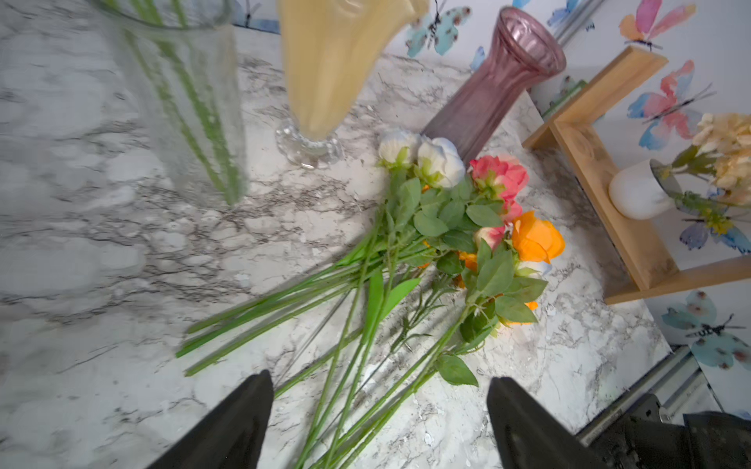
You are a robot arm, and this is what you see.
1. In your own frame, how far and which ways do you need to move to touch the yellow vase at (337, 34)? Reply in plain English.
3.3 centimeters left, 13.0 centimeters up and 19.5 centimeters forward to get there.
2. Approach-axis distance from fingertips to the white rose stem at (280, 380), please. Reply in plain English.
I'd say 12.1 centimeters.
3. In this image, how far are the gripper's fingertips from the pink rose at (499, 174)? Reply in plain English.
I estimate 37.1 centimeters.
4. Give me the side offset to the white rose stem at (280, 380), measured from the fingertips. Reply in plain English.
10.4 centimeters left, roughly.
